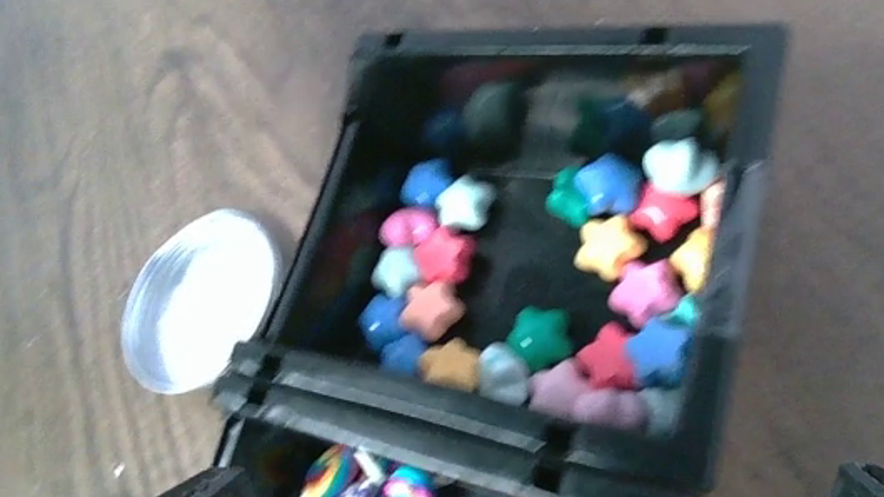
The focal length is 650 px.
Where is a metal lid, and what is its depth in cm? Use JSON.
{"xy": [205, 287], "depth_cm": 31.4}
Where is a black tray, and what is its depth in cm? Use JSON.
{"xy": [294, 354], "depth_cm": 18.4}
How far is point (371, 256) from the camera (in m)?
0.267
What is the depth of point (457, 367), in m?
0.234
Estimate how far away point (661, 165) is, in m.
0.218
